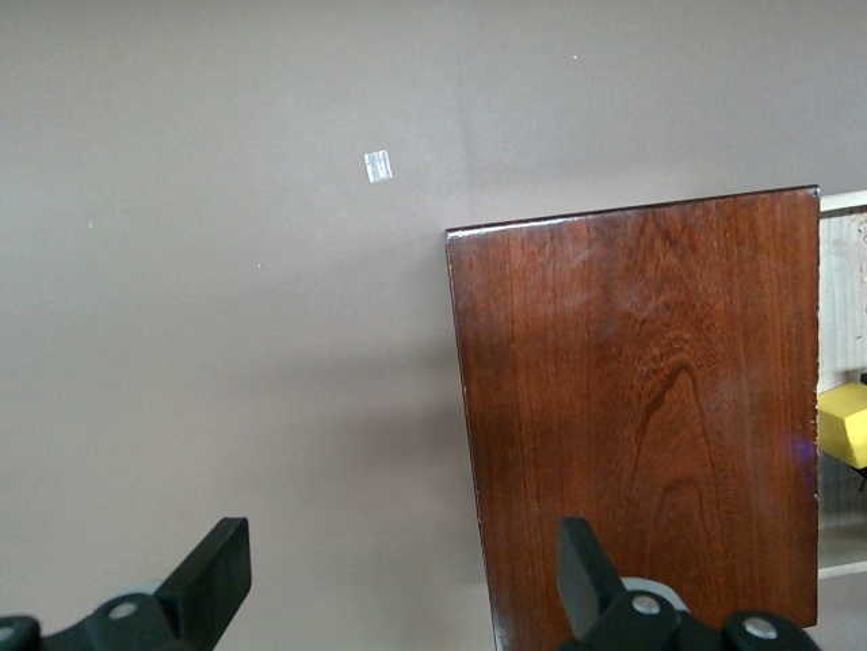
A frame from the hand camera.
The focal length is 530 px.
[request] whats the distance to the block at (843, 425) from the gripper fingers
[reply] 43.7 cm
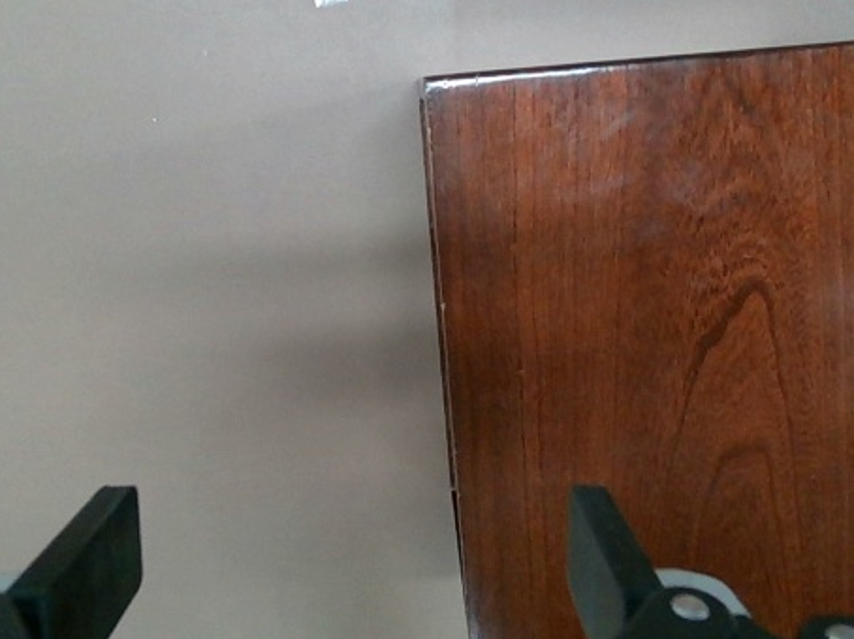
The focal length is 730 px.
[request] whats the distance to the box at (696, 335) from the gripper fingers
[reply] 25.8 cm
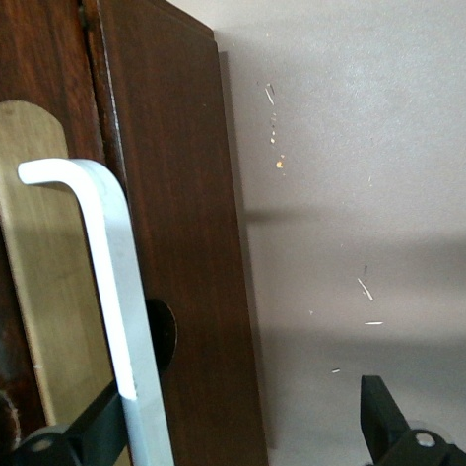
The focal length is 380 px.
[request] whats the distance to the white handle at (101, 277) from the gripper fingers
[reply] 7.8 cm
